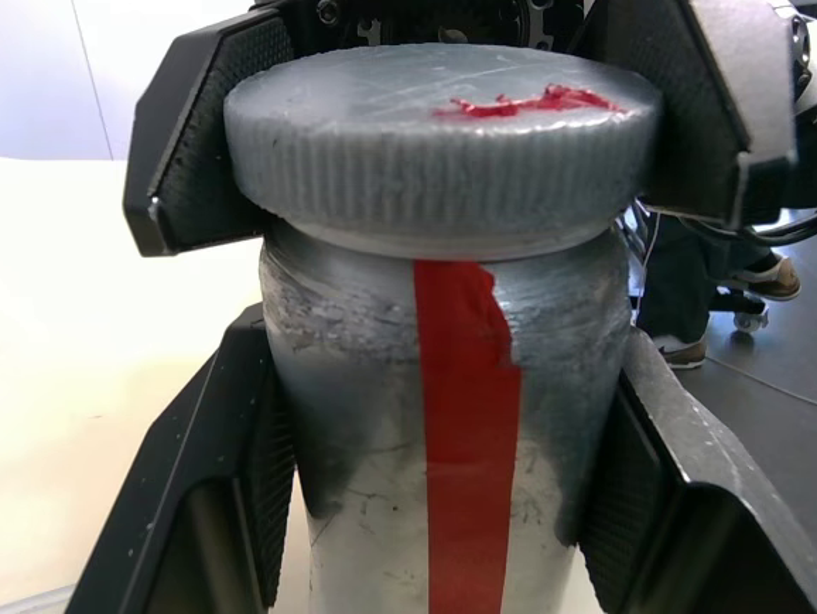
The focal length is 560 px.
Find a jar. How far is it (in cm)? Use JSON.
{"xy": [447, 416], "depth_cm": 6.0}
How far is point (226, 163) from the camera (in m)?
0.065
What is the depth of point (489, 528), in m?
0.068
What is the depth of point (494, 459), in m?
0.063
